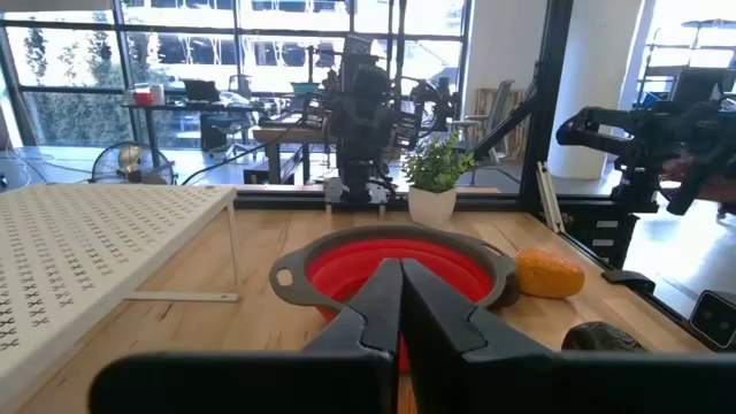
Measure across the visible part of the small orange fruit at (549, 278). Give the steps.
Real span ≈ 5.4 cm
Opposite edges: (549, 253), (549, 297)
Span in the image = 297 - 253 = 44 px
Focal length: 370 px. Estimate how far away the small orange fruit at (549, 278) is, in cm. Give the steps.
Depth = focal length × real span / span in the image = 370 × 5.4 / 44 = 45.4 cm
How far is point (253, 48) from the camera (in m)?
4.034
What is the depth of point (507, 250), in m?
0.599
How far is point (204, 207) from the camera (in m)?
0.339
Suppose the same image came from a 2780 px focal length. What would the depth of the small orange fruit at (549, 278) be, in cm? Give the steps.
Depth = focal length × real span / span in the image = 2780 × 5.4 / 44 = 341.2 cm
